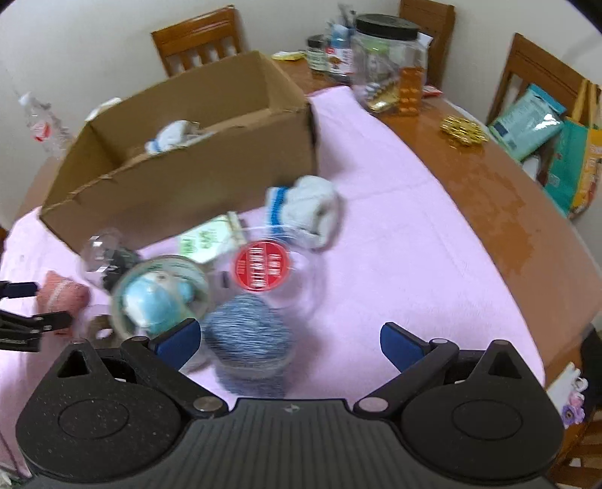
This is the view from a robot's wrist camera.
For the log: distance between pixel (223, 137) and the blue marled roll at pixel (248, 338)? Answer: roughly 15 centimetres
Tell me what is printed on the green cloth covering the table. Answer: The cloth on the table is pink, not green, and no print is visible on it.
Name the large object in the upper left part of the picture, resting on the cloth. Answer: It is an open brown cardboard box.
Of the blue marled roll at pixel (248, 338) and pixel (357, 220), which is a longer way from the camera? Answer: Pixel (357, 220) is the farther one.
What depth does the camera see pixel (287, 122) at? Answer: The depth is 21 centimetres.
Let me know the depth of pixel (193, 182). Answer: The depth is 23 centimetres.
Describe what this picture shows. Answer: A black gripper reaches over a wooden table partly covered with a pink cloth, which holds a cardboard box, rolled-up fabric items and clear plastic containers, with chairs around it.
